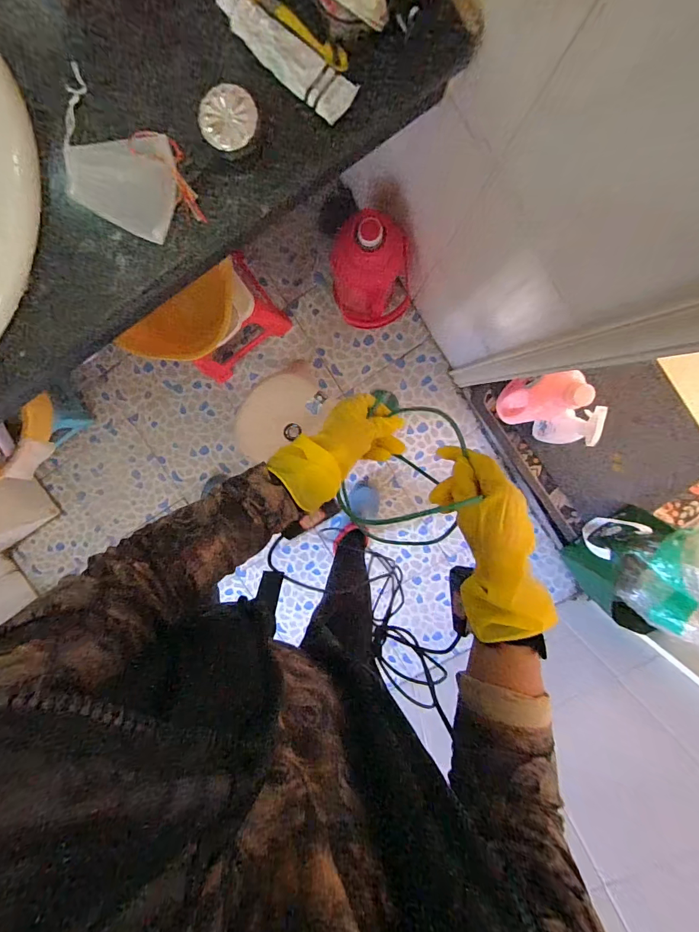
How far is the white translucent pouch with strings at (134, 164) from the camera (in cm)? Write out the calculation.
Edge pixels: (66, 109), (205, 222)
True size ≈ 18.6 cm
Apparent size = sqrt((205 - 66)^2 + (222 - 109)^2) = 179 px
Focal length ≈ 390 px
Distance from the camera = focal length * true size / apparent size = 390 * 18.6 / 179 = 40.5 cm
